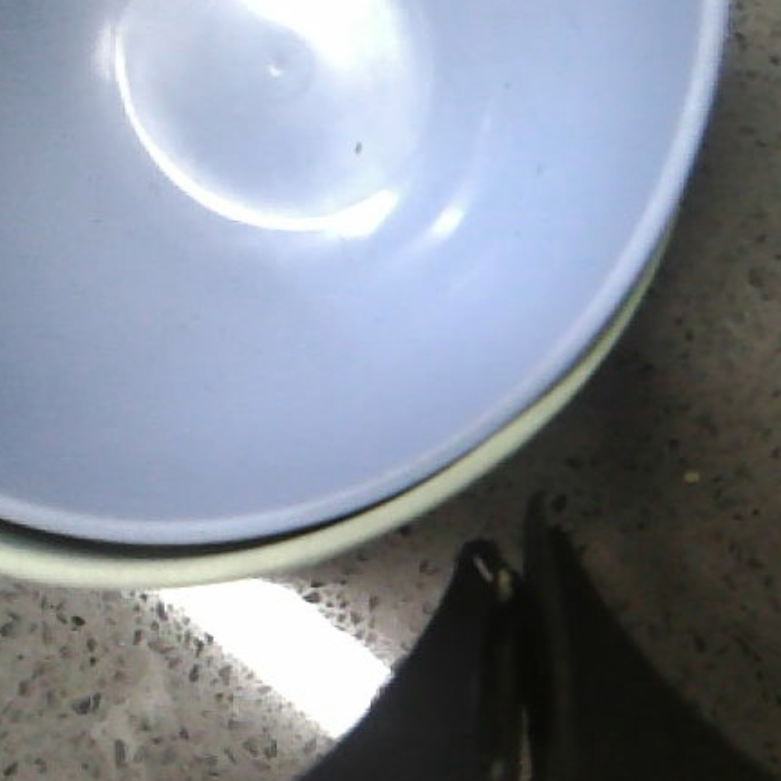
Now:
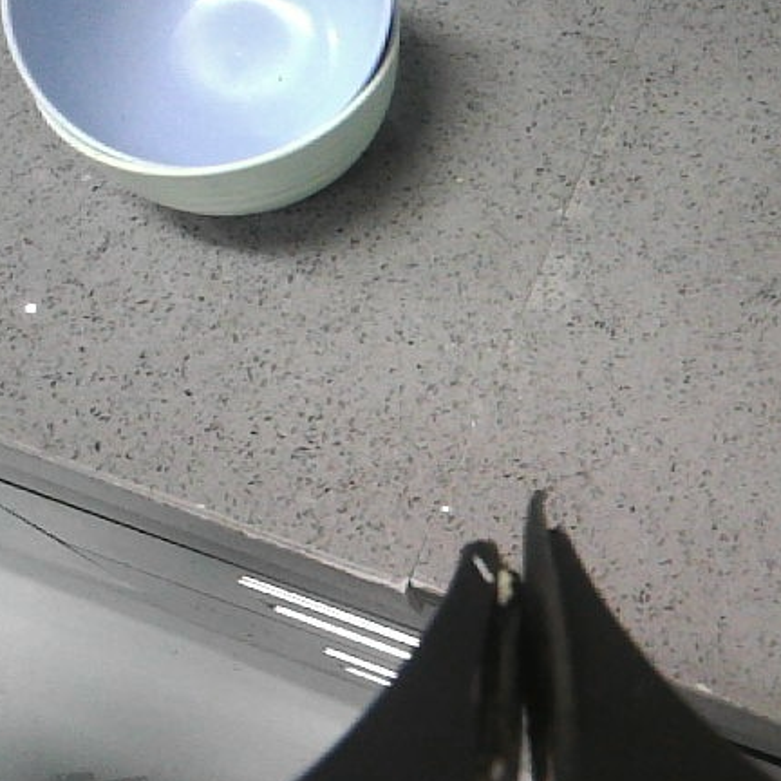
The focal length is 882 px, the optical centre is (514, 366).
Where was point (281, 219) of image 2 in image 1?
hidden
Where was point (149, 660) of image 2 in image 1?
hidden
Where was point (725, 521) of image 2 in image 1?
out of view
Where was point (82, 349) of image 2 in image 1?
out of view
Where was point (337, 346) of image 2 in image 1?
out of view
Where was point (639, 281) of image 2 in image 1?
out of view
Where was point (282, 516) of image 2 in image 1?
out of view
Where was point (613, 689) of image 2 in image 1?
on the gripper
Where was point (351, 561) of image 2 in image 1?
out of view
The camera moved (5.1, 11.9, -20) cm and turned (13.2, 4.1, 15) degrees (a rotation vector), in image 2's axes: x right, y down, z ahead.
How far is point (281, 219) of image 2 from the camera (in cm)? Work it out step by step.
In image 1: hidden, so can't triangulate
Depth by eye ≈ 34.4 cm
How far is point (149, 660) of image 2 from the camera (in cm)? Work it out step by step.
In image 1: hidden, so can't triangulate
Depth by eye ≈ 104.0 cm
